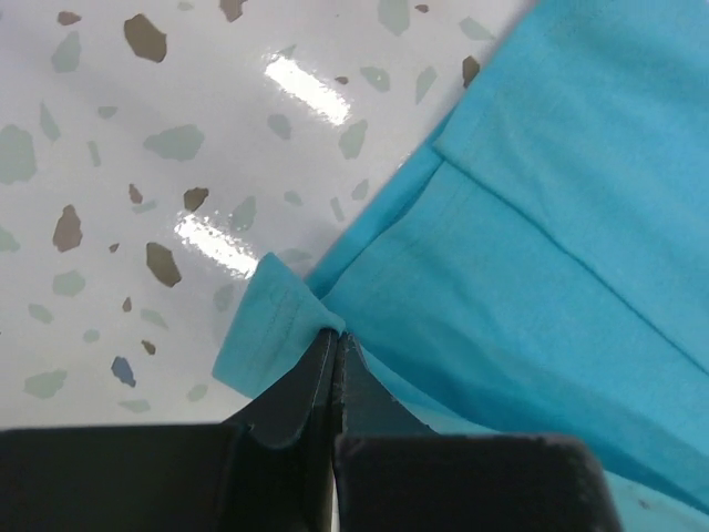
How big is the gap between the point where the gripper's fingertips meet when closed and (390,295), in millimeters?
51

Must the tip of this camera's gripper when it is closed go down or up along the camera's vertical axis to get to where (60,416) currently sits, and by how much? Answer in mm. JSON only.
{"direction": "down", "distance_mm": 46}

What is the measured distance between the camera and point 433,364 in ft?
0.649

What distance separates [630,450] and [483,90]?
7.28 inches

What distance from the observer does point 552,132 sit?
0.591ft

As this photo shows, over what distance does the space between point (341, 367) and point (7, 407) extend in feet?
0.633

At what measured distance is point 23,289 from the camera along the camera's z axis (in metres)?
0.191

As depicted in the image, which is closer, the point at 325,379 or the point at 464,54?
the point at 325,379

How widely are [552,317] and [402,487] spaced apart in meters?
0.186

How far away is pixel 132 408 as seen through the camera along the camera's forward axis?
0.668 ft

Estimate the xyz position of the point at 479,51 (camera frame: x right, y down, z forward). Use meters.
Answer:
(0.048, -0.088, 0.174)

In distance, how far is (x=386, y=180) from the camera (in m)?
0.183

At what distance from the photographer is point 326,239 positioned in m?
0.188

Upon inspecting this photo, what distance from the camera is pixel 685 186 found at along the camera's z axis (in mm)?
185

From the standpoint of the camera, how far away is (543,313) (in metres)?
0.196

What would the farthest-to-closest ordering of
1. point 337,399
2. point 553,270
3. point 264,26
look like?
1. point 553,270
2. point 264,26
3. point 337,399

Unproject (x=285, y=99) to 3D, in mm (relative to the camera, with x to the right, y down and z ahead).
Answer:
(-31, -70, 176)

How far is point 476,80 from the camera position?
0.175 metres

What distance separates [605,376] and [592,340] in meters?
0.020

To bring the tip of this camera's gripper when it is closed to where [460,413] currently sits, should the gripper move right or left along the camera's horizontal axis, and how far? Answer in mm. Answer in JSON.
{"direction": "right", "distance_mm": 55}

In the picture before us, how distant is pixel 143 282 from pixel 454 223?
0.459ft

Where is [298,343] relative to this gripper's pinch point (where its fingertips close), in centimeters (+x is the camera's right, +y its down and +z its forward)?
(-1.7, 0.5, 2.6)

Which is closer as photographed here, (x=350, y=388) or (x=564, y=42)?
(x=350, y=388)

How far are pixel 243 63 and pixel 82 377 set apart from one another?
0.523ft

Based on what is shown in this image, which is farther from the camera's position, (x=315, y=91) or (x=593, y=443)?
(x=593, y=443)

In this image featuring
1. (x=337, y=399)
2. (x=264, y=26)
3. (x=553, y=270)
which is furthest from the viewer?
(x=553, y=270)

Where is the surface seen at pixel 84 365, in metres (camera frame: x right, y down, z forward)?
(-0.129, 0.044, 0.199)
